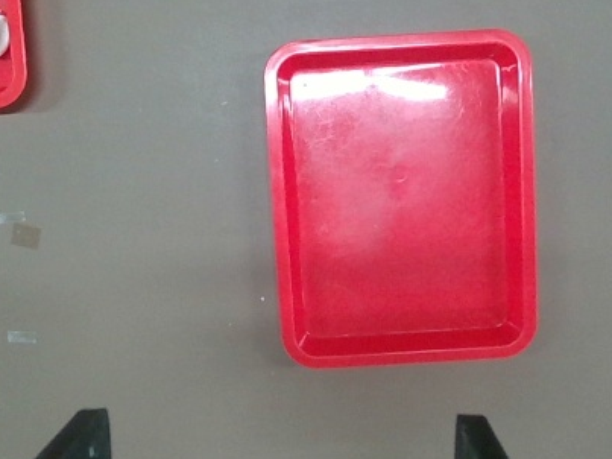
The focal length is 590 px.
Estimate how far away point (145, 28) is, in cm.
60.5
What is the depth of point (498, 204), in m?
0.62
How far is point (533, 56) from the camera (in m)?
0.60
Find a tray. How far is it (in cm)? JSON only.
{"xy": [400, 134], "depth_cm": 61.4}
